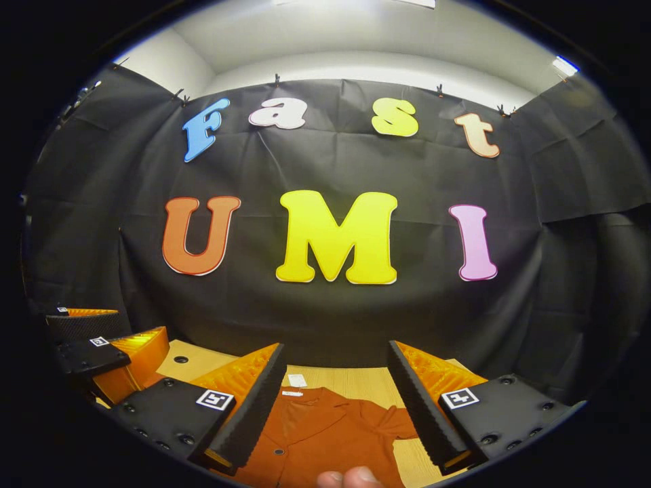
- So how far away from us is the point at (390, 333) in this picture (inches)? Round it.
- The camera is 23in from the point at (390, 333).
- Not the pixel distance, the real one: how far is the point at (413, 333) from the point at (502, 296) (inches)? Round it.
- Just about 15in.
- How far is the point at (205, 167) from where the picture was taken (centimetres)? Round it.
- It's about 64cm away.
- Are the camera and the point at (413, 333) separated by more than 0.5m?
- Yep
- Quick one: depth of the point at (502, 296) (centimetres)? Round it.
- The camera is 58cm from the point at (502, 296).
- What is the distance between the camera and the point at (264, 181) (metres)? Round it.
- That's 0.64m.
